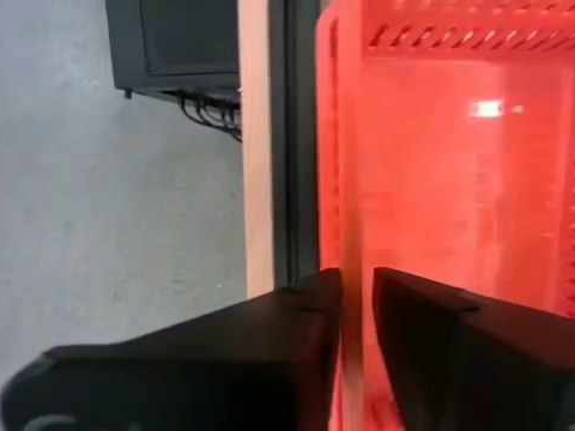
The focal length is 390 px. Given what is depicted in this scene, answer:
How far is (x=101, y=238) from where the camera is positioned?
1118mm

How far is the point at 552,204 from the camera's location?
6.97 inches

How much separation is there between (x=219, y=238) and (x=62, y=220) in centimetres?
45.0

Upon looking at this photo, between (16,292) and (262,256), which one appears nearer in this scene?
(262,256)

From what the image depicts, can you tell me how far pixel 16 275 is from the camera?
3.920 feet

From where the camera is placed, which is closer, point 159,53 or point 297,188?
point 297,188

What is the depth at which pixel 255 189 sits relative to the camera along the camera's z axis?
16.6 centimetres

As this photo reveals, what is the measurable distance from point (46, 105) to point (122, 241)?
16.05 inches

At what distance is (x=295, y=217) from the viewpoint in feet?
0.56

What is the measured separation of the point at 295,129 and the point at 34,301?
4.268 feet

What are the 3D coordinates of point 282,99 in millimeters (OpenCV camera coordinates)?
(-2, -47, 159)

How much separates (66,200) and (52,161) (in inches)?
4.39

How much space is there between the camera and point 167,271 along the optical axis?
109.4 centimetres

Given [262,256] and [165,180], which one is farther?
[165,180]

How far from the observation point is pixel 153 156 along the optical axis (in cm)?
105.9

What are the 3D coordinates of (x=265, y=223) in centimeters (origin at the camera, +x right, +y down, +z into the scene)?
(-0.9, 0.3, 16.5)

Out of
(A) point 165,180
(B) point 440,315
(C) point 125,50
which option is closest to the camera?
(B) point 440,315

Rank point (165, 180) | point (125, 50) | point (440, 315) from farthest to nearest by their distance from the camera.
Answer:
point (165, 180) > point (125, 50) > point (440, 315)

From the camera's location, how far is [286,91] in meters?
0.16

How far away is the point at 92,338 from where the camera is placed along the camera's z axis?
116.7 centimetres

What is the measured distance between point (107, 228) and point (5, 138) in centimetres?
36.5

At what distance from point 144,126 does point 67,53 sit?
10.53 inches

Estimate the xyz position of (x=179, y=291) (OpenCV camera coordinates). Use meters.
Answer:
(-0.296, 0.210, 1.099)
